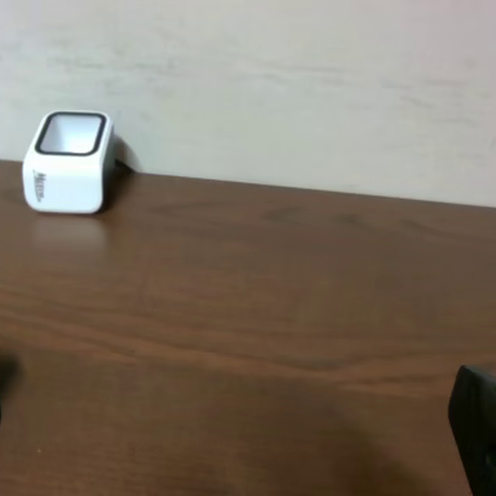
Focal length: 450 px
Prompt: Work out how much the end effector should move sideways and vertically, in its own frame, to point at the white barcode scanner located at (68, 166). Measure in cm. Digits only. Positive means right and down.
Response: -16.5, 5.0

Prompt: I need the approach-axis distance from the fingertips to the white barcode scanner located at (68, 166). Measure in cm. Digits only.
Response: 40.0

